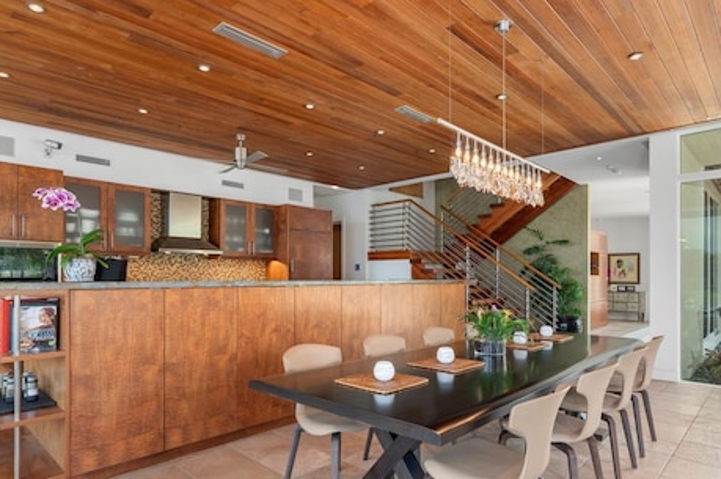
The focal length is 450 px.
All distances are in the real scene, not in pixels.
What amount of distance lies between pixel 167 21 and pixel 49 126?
10.5 feet

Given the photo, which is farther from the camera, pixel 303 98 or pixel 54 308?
pixel 303 98

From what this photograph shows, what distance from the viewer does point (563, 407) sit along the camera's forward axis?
9.48 feet

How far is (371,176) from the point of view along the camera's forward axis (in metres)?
8.09

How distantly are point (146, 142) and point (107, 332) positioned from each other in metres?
3.90

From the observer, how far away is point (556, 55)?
366cm

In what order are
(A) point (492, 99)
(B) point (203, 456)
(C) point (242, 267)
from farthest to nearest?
(C) point (242, 267), (A) point (492, 99), (B) point (203, 456)

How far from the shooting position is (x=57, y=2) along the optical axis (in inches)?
118

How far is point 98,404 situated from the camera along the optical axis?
2761 mm

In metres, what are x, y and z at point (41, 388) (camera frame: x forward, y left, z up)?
(3.04, 2.16, -1.02)

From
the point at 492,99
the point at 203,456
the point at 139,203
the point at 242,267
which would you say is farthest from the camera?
the point at 242,267

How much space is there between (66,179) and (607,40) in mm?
5743

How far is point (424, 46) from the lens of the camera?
3516 millimetres

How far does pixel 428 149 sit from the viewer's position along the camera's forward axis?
21.0 feet

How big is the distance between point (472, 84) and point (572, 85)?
948 mm

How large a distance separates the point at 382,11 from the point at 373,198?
639 cm

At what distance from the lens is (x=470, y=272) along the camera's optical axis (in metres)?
7.79

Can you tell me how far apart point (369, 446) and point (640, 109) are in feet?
14.5

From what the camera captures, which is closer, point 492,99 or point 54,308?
point 54,308

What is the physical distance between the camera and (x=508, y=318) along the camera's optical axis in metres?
3.06

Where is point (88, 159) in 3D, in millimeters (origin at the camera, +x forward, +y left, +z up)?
(5808, 3396, 984)

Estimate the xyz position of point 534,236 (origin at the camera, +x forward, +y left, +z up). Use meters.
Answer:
(8.98, -3.48, 0.04)
